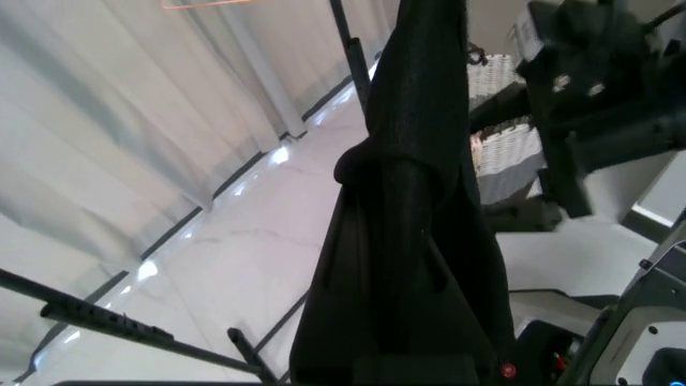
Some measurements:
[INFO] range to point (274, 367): 1.1 metres
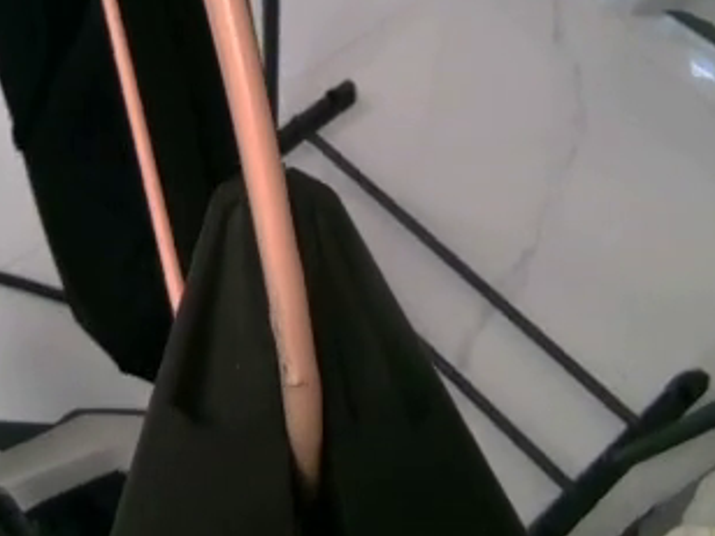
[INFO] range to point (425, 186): 1.3 metres
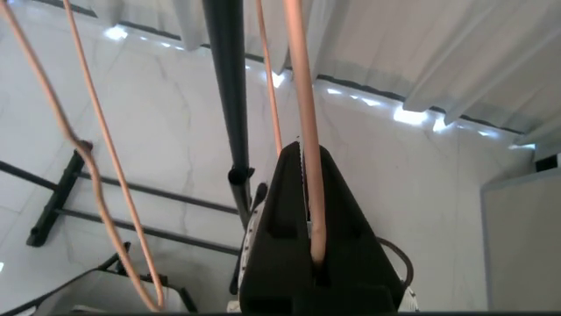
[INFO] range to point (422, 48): 1.1 metres
